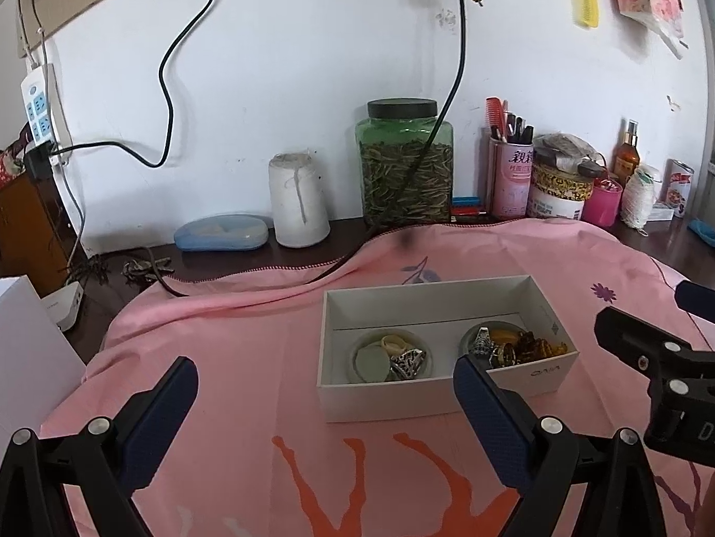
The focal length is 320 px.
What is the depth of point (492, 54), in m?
0.32
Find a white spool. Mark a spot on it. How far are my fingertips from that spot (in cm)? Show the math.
Where the fingertips would meet: at (325, 352), depth ≈ 13.1 cm
White spool: at (297, 200), depth ≈ 38.0 cm
Ahead = object depth - fingertip depth = 38.0 - 13.1 = 24.9 cm
Right of the fingertips ≈ -3.4 cm
Down from the fingertips ≈ -11.8 cm
Straight-line distance = √(ahead² + right² + down²) = √(24.9² + (-3.4)² + (-11.8)²) = 27.8 cm
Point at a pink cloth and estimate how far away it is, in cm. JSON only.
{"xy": [266, 495], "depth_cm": 16.4}
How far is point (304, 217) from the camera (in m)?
0.39
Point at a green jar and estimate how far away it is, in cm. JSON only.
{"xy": [392, 137], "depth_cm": 33.4}
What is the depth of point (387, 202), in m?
0.38
